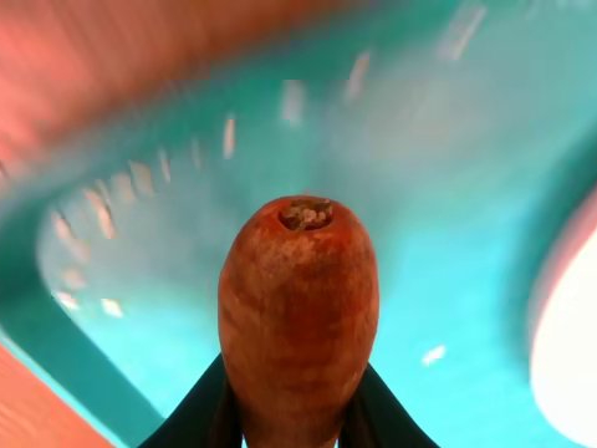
the surface at (149,309) camera distance = 5.9 inches
nearer to lens (the surface at (184,28) / the surface at (210,244)) = the surface at (184,28)
the surface at (102,168) distance from lens = 4.8 inches
distance from camera to the surface at (123,21) = 4.1 inches
the surface at (80,169) depth = 4.8 inches
camera depth of the surface at (91,102) = 4.5 inches
dist the surface at (149,309) to the surface at (91,102) = 3.0 inches
